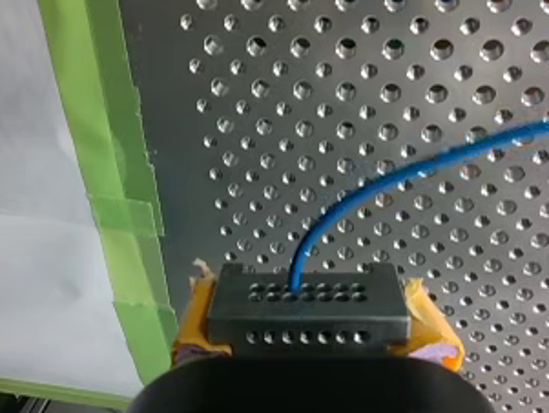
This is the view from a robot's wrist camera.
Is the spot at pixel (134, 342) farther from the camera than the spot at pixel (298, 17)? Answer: yes
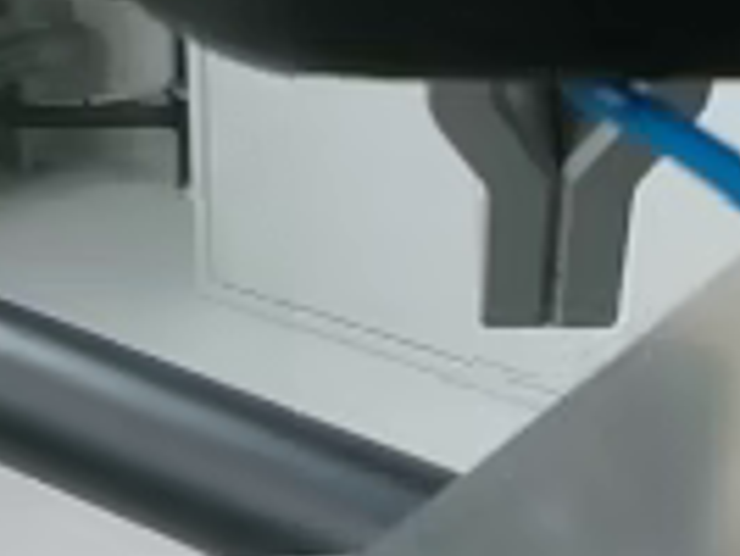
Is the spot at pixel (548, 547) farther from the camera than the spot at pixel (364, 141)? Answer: no
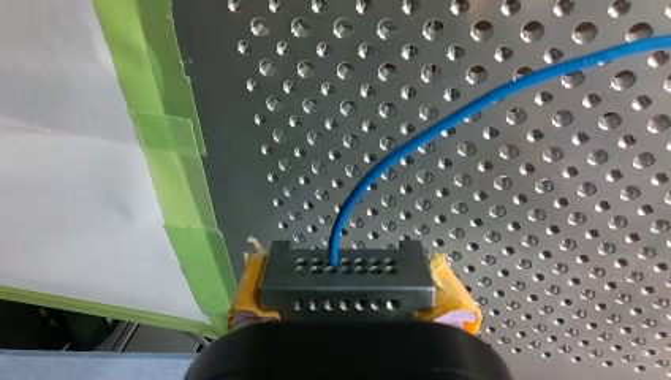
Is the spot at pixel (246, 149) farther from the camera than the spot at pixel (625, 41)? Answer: yes
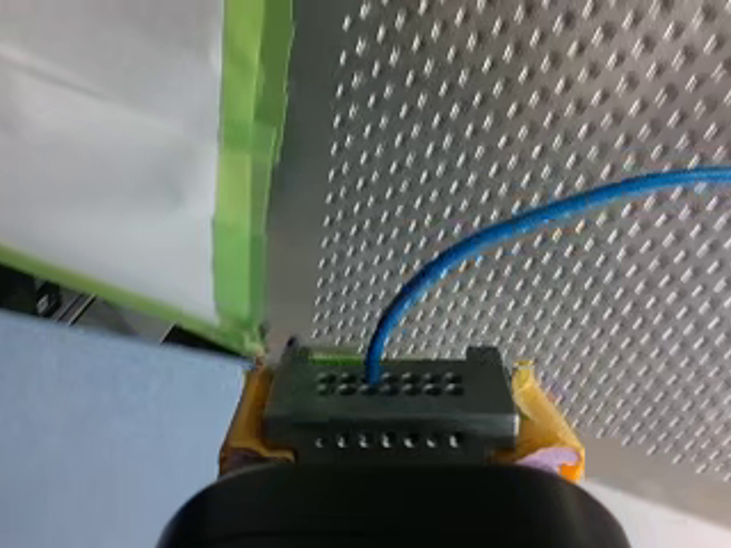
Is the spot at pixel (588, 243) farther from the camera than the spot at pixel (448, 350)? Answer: no
